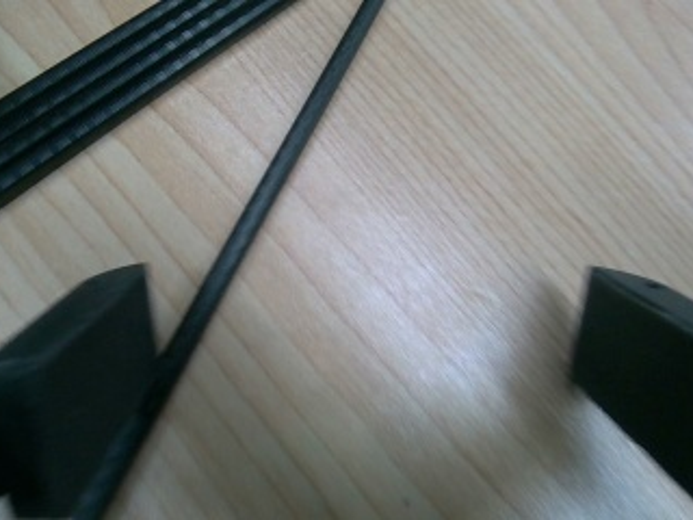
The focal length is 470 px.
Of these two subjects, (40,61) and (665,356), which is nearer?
(665,356)

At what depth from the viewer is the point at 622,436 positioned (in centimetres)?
9.7

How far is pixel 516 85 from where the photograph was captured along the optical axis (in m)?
0.117

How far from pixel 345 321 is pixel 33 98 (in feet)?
0.294

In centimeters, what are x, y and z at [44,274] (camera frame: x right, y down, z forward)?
(-6.6, 0.3, 9.9)

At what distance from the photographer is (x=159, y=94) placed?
0.363 ft

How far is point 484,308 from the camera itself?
0.336ft

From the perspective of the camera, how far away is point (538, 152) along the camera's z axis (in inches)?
4.44

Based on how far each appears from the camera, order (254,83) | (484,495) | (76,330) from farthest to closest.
(254,83)
(484,495)
(76,330)

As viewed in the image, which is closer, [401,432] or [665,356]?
[665,356]

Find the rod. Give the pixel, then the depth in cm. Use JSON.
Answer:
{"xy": [263, 196], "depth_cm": 10.6}

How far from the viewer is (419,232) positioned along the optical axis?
106 millimetres

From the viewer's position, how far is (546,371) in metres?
0.100

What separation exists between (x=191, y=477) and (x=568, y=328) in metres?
0.083

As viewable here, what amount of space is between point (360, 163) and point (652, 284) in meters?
0.062

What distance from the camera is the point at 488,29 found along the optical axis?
4.78 inches

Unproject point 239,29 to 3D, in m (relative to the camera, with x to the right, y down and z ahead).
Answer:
(-0.027, -0.057, 0.114)
